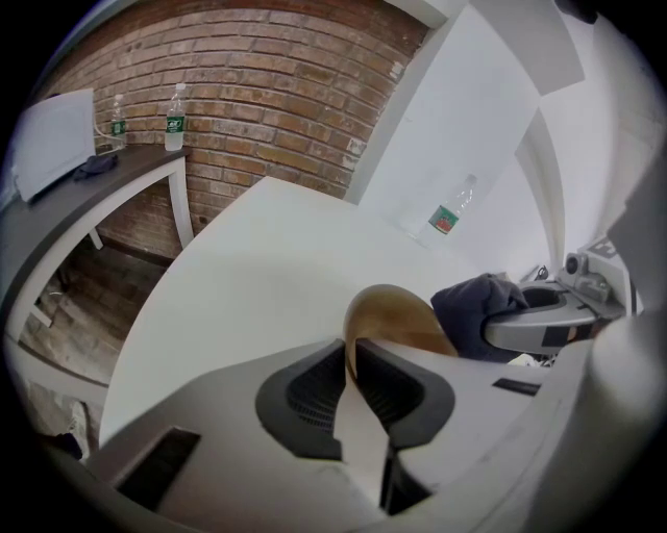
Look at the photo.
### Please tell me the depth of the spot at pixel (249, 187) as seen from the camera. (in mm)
approximately 502 mm

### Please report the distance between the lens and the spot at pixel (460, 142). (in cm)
approximately 29.1 cm

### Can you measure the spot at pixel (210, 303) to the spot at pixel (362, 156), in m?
approximately 0.573 m

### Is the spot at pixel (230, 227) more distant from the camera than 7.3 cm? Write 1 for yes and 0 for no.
1

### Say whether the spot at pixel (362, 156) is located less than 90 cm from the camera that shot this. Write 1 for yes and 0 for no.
1

